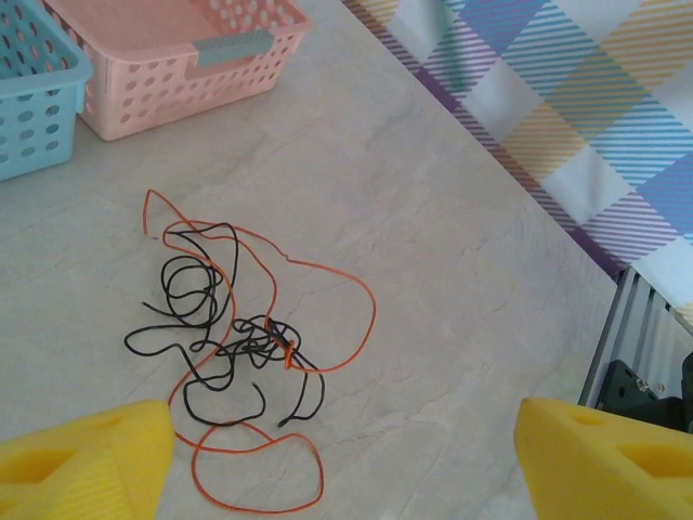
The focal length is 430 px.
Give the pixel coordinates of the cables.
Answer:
(269,332)

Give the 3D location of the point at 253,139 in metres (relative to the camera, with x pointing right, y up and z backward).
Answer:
(-0.080, 0.113, -0.394)

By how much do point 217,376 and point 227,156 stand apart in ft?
0.633

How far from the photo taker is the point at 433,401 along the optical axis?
33.4cm

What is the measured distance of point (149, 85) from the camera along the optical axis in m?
0.295

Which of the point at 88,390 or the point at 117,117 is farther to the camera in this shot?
the point at 117,117

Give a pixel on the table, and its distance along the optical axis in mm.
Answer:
[456, 248], 450 mm

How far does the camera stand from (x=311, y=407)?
0.937 ft

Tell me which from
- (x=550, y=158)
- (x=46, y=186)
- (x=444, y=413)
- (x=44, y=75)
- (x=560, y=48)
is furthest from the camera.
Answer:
(x=550, y=158)

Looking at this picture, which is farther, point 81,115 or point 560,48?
point 560,48

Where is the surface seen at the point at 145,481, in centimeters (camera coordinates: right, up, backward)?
(-3.8, -4.3, -8.3)

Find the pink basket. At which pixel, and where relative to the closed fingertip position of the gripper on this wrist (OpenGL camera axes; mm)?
(164, 66), offset (-120, 167, -194)

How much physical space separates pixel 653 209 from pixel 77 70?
667 mm

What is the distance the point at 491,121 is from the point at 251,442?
58.7cm

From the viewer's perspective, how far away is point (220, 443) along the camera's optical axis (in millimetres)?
249

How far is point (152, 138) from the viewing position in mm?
340

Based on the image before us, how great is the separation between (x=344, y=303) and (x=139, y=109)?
0.698ft

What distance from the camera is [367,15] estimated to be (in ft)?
2.291

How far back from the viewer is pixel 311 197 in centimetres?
38.9

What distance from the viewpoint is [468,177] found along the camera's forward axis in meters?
0.537
